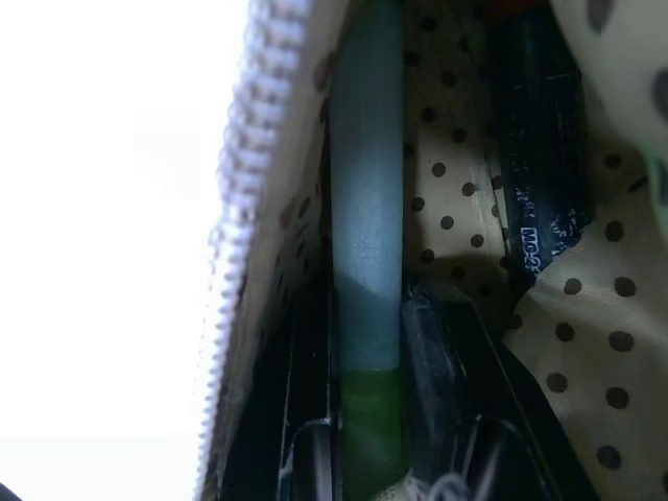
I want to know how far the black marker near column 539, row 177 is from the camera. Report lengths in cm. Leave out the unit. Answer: 9.0
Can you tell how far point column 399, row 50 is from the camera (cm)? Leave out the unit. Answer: 7.6
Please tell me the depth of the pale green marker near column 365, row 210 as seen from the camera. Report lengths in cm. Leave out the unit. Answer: 8.0
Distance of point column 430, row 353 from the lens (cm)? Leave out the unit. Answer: 6.8
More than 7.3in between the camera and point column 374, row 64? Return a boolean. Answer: false
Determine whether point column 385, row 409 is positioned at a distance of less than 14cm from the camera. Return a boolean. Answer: true
